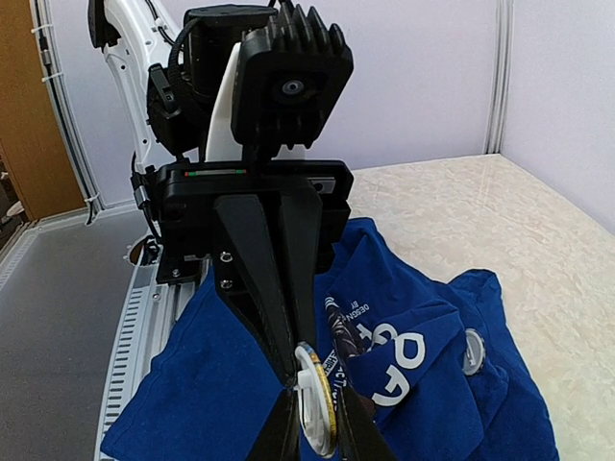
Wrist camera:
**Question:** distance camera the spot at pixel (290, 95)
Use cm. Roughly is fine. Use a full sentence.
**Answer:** The estimated depth of the spot at pixel (290, 95) from the camera is 10 centimeters.

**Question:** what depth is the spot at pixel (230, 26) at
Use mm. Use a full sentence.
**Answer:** The distance from the camera to the spot at pixel (230, 26) is 153 millimeters.

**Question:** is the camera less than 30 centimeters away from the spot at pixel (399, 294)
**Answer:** no

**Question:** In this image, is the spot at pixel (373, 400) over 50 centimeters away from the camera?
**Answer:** no

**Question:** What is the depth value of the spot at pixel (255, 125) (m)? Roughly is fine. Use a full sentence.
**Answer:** In camera coordinates, the spot at pixel (255, 125) has a depth of 0.11 meters.

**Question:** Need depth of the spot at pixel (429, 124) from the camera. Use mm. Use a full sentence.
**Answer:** Seen from the camera, the spot at pixel (429, 124) lies at a depth of 733 millimeters.

